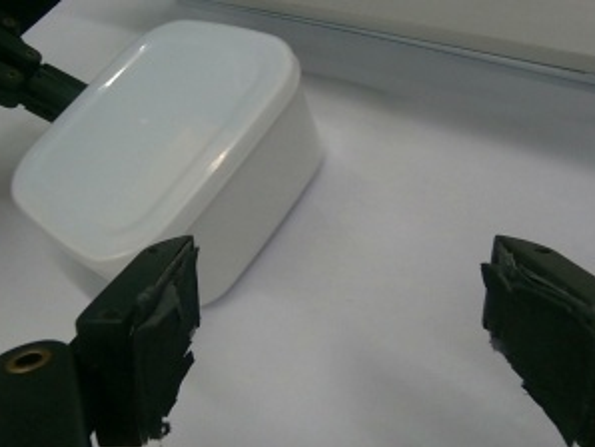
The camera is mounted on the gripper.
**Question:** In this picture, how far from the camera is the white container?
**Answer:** 17.3 centimetres

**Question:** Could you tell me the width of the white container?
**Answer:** 11.9 centimetres

